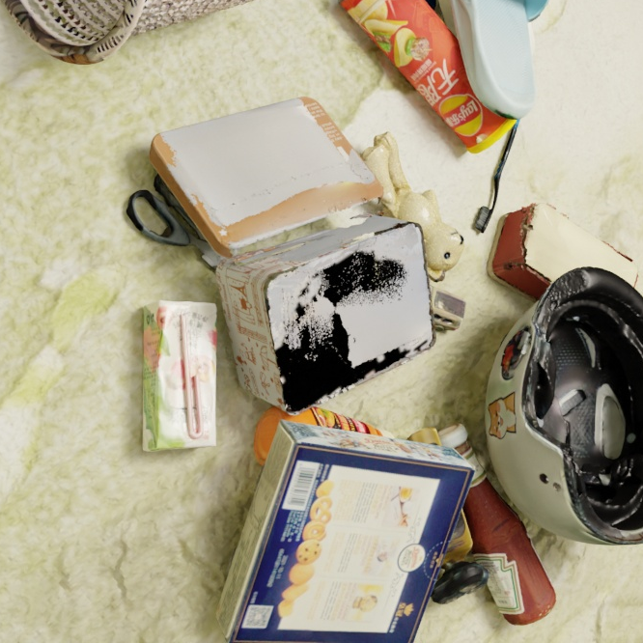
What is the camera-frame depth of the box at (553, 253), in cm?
98.8
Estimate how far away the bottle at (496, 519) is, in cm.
88.0
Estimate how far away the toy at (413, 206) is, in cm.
88.8
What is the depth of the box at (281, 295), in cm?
78.0
